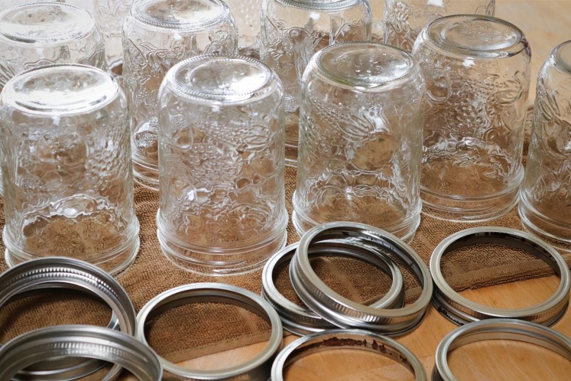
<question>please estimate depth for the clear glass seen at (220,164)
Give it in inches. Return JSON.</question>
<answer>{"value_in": 32.8}</answer>
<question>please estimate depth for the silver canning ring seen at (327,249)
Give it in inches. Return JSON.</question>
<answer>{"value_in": 34.3}</answer>
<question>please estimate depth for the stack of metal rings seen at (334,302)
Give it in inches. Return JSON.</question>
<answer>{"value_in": 31.3}</answer>
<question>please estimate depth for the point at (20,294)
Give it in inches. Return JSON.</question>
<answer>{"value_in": 32.6}</answer>
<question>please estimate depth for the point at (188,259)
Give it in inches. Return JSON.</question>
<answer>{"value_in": 34.0}</answer>
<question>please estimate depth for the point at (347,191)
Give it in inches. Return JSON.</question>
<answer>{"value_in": 35.0}</answer>
